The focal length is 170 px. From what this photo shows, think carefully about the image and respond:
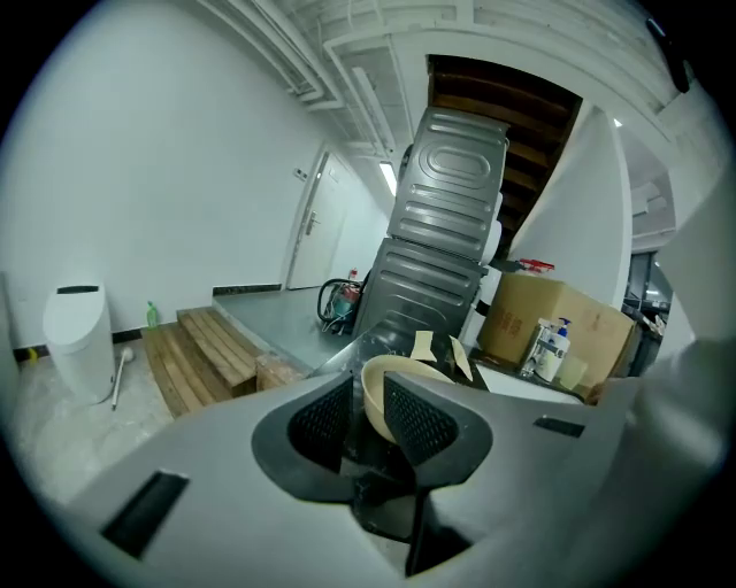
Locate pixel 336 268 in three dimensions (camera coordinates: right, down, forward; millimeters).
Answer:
(-642, -437, 3360)

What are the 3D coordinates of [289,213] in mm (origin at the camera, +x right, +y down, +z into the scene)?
(-995, -966, 1954)

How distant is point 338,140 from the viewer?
83.91 inches

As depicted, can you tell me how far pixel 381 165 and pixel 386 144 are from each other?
451 mm

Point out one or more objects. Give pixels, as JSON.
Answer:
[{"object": "bowl", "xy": [374, 393]}]

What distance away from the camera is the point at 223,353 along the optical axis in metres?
0.920

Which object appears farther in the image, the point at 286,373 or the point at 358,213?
the point at 358,213

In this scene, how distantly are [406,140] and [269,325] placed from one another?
279.9cm

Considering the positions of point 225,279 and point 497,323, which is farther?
point 225,279

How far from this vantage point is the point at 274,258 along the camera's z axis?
6.537 feet

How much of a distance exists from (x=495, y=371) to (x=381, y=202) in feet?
14.444

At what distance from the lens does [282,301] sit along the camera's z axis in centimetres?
190.2

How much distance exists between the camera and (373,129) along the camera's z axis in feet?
5.570

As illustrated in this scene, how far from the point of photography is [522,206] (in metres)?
1.468

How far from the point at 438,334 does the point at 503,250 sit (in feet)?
7.983

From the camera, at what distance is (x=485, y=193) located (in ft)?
2.242

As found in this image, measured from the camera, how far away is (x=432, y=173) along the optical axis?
747mm

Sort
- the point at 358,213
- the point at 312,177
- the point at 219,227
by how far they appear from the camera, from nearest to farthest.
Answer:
the point at 219,227, the point at 312,177, the point at 358,213
